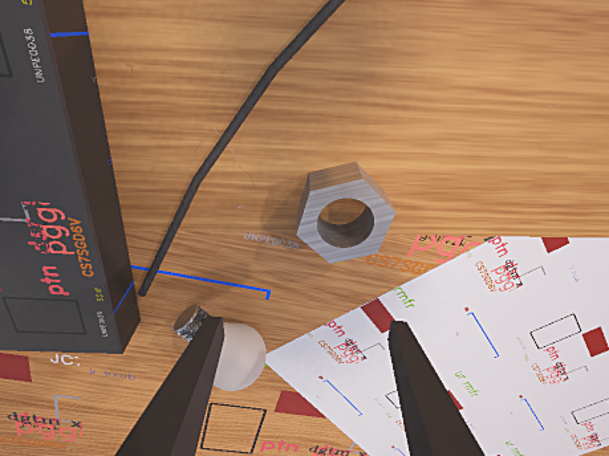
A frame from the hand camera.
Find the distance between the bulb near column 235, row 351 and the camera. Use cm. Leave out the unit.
15.3

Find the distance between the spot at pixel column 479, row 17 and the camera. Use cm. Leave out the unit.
10.6

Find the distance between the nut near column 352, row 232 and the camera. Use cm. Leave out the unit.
13.9

